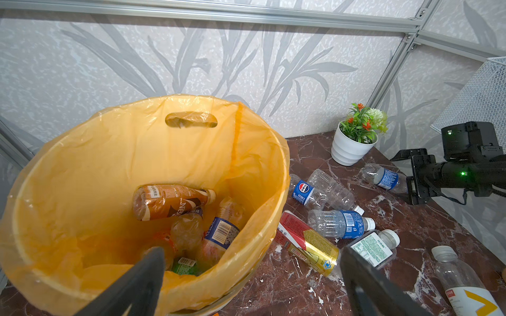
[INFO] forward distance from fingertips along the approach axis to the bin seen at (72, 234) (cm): 8
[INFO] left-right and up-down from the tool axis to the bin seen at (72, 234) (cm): left by 20, down by 7
